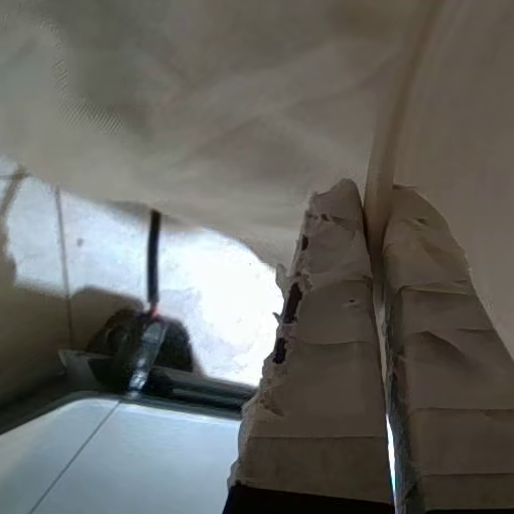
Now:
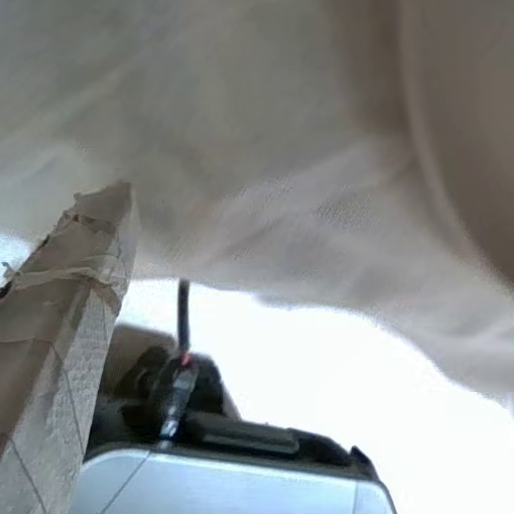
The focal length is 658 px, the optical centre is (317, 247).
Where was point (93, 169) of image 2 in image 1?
[69, 54]
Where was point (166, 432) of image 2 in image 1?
[135, 384]
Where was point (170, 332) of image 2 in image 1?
[139, 292]
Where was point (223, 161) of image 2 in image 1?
[198, 55]
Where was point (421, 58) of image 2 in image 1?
out of view
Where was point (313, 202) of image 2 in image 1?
[286, 102]
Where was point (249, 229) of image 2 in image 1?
[223, 128]
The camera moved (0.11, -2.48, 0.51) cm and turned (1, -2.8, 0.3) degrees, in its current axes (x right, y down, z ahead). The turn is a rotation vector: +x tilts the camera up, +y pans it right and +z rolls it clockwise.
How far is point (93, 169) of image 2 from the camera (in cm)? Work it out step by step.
In image 1: (69, 54)
Lens distortion: small
With the camera's turn undone = (69, 54) rotated by (-1, 2.8, -0.3) degrees = (105, 71)
Disparity in y = 71 - 169 = -98 px
Pixels from centre = 71 - 247 = -176 px
Depth = (focal length * move down - pixels from centre * move ahead) / disparity = (658 * (-2.48) - (-176) * 0.51) / (-98) = (-1631.84 - (-89.76)) / (-98) = -1542.08 / (-98) = 15.7 cm
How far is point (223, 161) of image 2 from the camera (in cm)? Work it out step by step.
In image 1: (198, 55)
Lens distortion: small
With the camera's turn undone = (198, 55) rotated by (-1, 2.8, -0.3) degrees = (230, 69)
Disparity in y = 69 - 161 = -92 px
Pixels from centre = 69 - 247 = -178 px
Depth = (focal length * move down - pixels from centre * move ahead) / disparity = (658 * (-2.48) - (-178) * 0.51) / (-92) = (-1631.84 - (-90.78)) / (-92) = -1541.06 / (-92) = 16.8 cm
